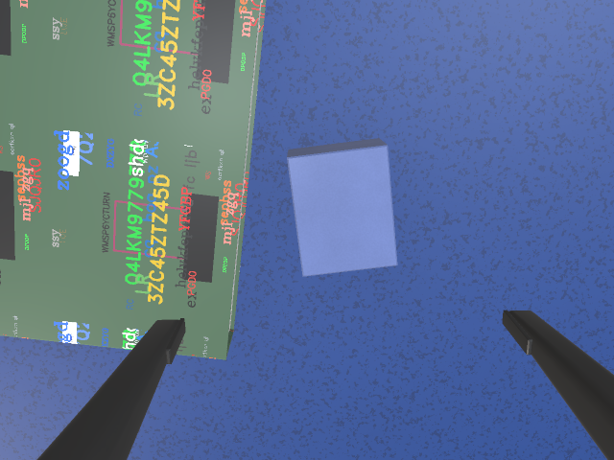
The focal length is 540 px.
Please tell me whether pixel (524, 21) or pixel (488, 334) is farther from the camera.
Answer: Pixel (488, 334)
Let me know the depth of pixel (413, 34).
Answer: 25.4 cm
How far off is the block at (342, 206) from whoever took this picture?
Answer: 24.6 cm
I want to know how far pixel (17, 310) is from the camera.
Answer: 25.6 cm
For the log: distance between pixel (17, 310) and the block at (342, 206)?
Answer: 16.0 cm
Tell me how far into the scene pixel (463, 107) sits, measured from the camera.
Answer: 26.4 cm
How far away from the viewer does pixel (232, 171) sit?
Answer: 23.9 cm
Does pixel (113, 176) sit beyond the 20 cm mark from the camera?
Answer: Yes
